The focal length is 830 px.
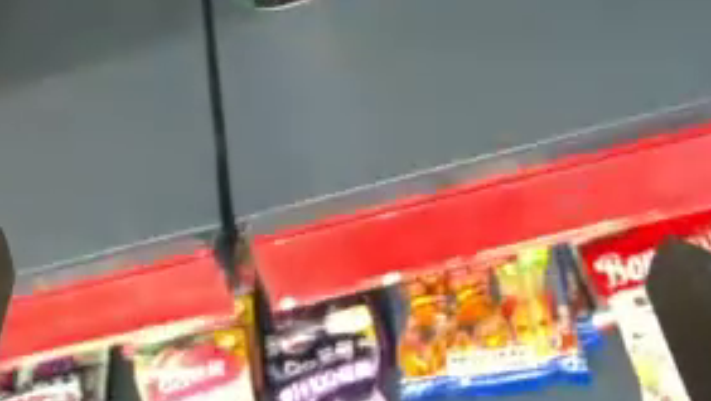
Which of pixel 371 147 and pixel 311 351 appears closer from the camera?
pixel 371 147

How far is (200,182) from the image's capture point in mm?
413

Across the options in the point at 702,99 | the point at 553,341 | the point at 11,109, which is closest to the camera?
the point at 702,99

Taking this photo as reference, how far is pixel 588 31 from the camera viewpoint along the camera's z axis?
41.5 cm

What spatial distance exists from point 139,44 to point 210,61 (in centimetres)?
5.0

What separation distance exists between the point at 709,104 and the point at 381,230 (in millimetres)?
150

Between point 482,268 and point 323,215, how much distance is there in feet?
1.385

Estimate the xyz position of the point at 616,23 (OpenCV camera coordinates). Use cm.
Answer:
(12.1, -8.1, 41.4)

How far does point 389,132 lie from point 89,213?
15.7 centimetres

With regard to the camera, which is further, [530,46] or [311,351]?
[311,351]

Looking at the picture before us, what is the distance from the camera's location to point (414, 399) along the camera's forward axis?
74.7 cm

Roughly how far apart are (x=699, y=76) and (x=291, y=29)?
0.203m

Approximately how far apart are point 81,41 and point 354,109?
0.187 m

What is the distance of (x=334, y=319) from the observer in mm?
800

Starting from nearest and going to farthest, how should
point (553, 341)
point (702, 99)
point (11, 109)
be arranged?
1. point (702, 99)
2. point (11, 109)
3. point (553, 341)

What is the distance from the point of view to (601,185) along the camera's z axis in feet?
1.253

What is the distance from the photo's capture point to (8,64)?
1.639 feet

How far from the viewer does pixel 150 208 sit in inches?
16.17

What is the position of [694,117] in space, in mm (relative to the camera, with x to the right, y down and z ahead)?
(145, -34, 378)

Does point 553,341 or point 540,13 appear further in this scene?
point 553,341

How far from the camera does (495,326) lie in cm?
75.0

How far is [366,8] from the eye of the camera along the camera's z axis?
0.457 meters

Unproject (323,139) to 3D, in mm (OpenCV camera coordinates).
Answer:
(-16, -28, 412)
